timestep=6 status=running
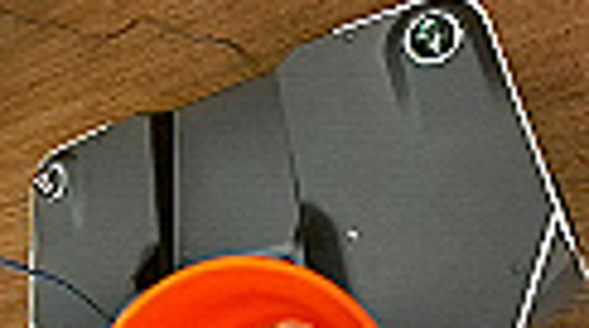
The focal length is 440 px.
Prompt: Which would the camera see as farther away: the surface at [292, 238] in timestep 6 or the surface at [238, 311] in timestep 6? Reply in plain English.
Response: the surface at [292, 238] in timestep 6

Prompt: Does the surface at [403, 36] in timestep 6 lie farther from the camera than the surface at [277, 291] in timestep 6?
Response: yes

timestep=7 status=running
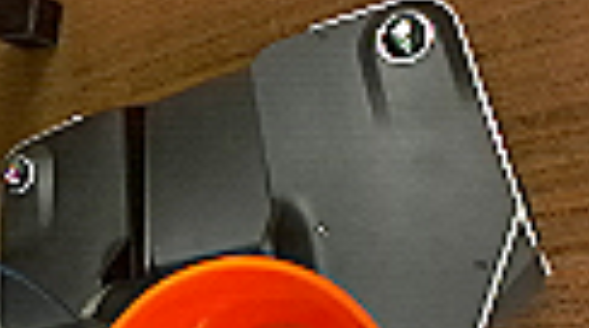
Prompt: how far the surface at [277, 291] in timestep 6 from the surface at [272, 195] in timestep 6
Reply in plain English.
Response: Close to 0.369 m.

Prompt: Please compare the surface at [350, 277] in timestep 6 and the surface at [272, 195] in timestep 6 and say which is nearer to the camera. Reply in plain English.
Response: Going with the surface at [350, 277] in timestep 6.

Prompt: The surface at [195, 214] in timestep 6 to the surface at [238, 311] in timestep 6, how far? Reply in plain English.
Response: That's roughly 0.413 m.

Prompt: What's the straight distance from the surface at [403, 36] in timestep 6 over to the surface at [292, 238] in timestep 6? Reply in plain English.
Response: Straight line: 0.248 m.

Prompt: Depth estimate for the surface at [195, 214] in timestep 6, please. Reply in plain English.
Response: Maybe 0.562 m.

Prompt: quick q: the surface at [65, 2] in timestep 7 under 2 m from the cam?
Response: yes

